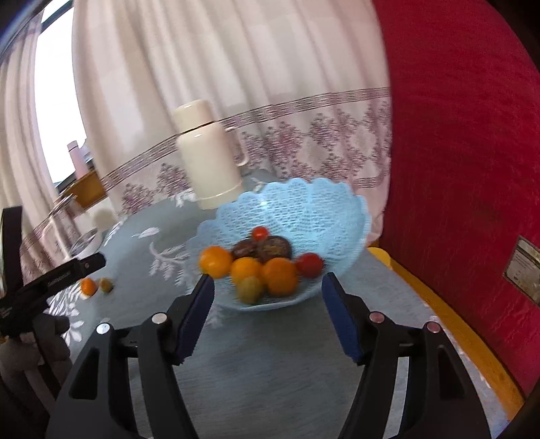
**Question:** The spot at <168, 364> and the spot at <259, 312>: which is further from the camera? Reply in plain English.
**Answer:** My answer is the spot at <259, 312>.

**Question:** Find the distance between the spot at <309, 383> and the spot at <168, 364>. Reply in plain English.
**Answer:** I'd say 11.5 cm.

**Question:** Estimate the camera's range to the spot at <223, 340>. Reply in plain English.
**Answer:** About 17.5 cm.

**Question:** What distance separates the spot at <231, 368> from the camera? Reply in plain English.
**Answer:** Its depth is about 14.5 cm.

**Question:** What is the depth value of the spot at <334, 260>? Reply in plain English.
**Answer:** Roughly 21.6 cm from the viewpoint.

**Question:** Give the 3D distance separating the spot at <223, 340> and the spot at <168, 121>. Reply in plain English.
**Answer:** Looks like 63.7 cm.

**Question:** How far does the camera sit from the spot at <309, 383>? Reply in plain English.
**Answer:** Estimated at 11.6 cm.

